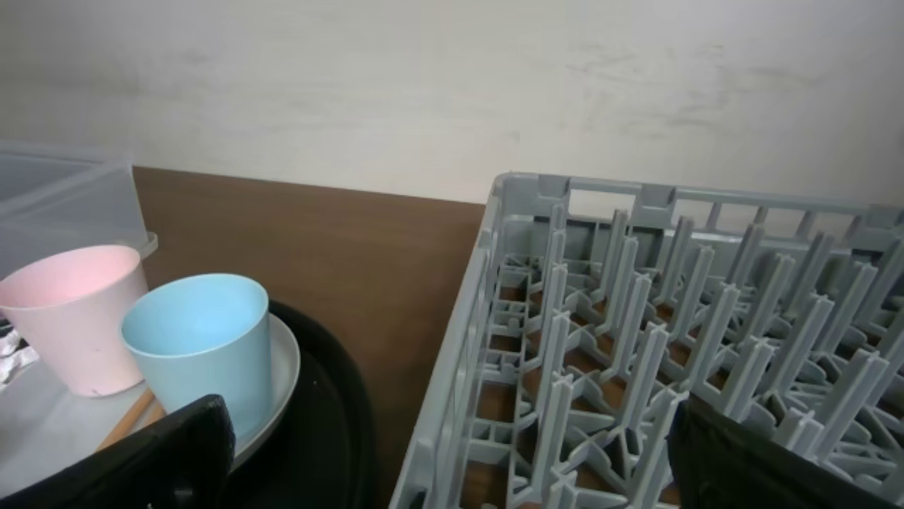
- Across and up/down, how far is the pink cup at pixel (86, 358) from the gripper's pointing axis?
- 22.9 centimetres left / 10.8 centimetres down
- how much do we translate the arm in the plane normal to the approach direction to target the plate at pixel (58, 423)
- 25.2 centimetres left / 15.0 centimetres down
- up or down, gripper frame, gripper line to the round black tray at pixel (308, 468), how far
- 15.6 centimetres down
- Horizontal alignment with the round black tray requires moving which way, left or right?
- left
